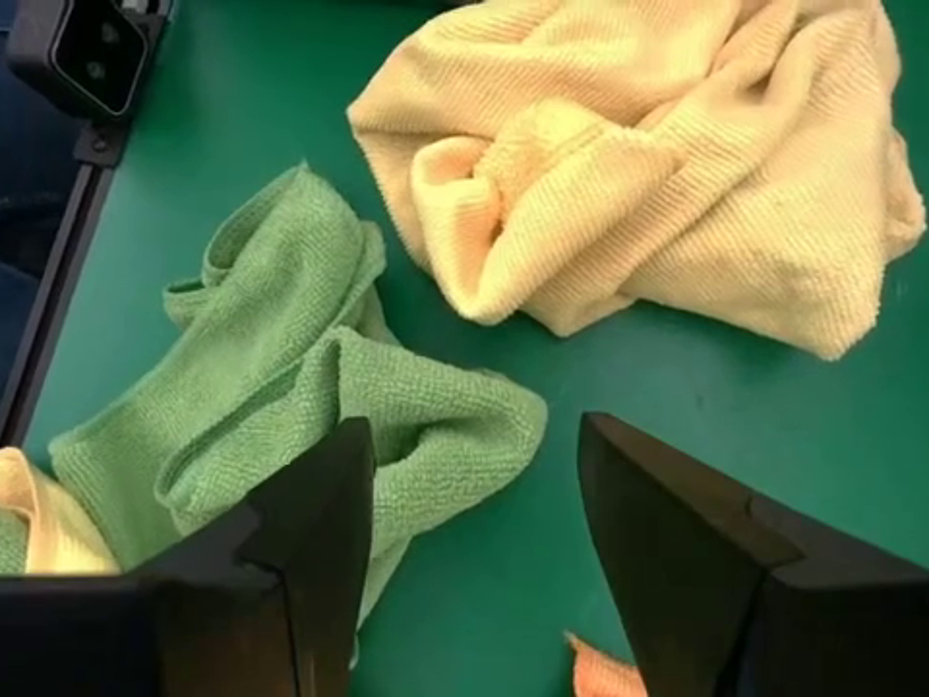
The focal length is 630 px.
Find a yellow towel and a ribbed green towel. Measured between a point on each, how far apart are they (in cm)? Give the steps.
Yellow towel: at (631, 148), depth: about 17.5 cm
Ribbed green towel: at (287, 361), depth: about 20.8 cm
Difference in the image plane: about 11.9 cm
Depth difference = 20.8 - 17.5 = 3.3 cm
Straight-line distance = sqrt(difference in the image plane^2 + depth difference^2) = sqrt(11.9^2 + 3.3^2) = 12.3 cm
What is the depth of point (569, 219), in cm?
18.4
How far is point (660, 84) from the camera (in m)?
0.203
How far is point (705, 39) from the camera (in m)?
0.209
